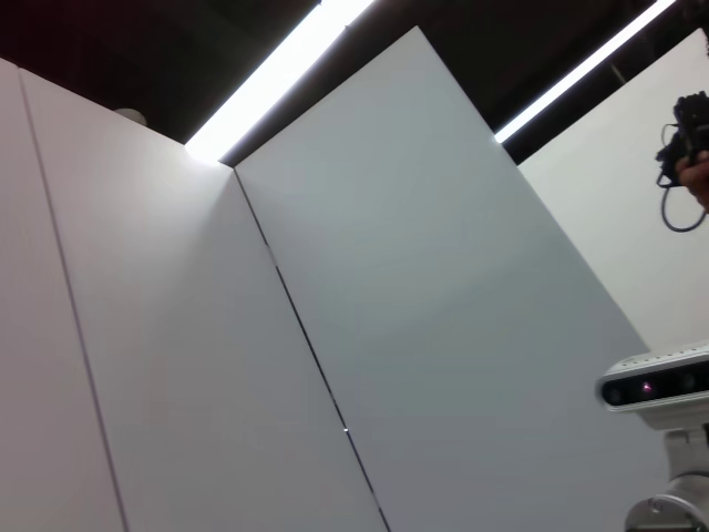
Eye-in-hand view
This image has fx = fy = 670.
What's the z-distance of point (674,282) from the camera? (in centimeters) About 252.6 centimeters from the camera.
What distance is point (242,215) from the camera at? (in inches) Somewhere near 45.5 inches.
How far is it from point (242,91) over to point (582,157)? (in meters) Just about 1.684 meters.
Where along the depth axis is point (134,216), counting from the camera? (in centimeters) I'd say 89.2 centimeters.
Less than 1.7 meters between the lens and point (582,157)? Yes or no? No
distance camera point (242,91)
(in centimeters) 341.9 centimeters or so.
